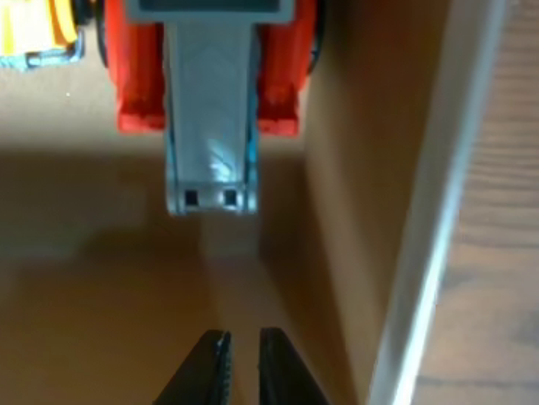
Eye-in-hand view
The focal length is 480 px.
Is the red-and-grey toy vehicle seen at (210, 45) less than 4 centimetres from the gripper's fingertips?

nope

